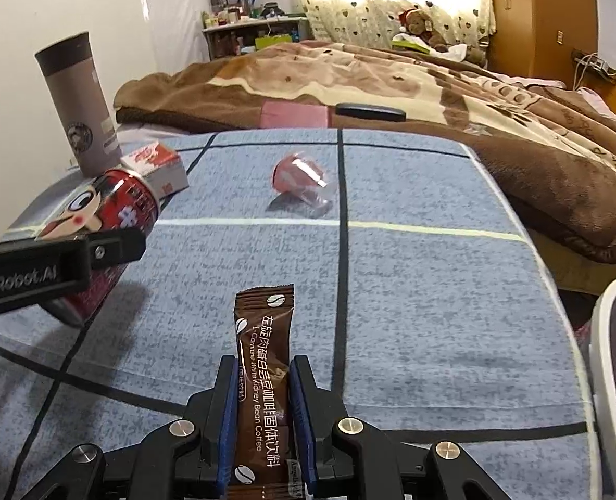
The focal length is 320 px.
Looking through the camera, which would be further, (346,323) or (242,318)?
(346,323)

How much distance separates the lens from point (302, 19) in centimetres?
185.4

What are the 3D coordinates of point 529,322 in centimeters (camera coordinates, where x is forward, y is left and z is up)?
(16.5, -14.3, -4.0)

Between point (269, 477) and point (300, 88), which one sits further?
point (300, 88)

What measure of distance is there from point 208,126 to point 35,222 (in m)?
0.35

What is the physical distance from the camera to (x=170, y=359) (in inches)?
6.09

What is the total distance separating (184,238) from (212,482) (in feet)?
0.66

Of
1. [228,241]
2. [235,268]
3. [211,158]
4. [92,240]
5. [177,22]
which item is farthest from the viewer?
[177,22]

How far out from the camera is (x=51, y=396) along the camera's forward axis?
12.8cm

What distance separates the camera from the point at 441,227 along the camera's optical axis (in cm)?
23.6

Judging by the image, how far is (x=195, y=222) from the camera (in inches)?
9.78

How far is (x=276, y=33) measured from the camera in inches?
75.28

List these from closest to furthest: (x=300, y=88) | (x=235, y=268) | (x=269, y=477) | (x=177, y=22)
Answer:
(x=269, y=477) → (x=235, y=268) → (x=300, y=88) → (x=177, y=22)

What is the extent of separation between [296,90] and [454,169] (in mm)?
543

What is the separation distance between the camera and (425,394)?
0.14 metres

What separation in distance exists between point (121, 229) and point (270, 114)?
0.35m

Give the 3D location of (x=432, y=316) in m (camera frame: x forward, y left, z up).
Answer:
(0.174, -0.073, -0.036)

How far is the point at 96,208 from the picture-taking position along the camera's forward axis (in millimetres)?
132

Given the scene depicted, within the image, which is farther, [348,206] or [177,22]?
[177,22]

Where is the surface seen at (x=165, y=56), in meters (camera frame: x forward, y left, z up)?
(1.519, 0.778, 1.185)

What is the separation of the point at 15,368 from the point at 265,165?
289 millimetres

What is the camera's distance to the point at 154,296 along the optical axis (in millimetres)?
189

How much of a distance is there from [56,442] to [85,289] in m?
0.11
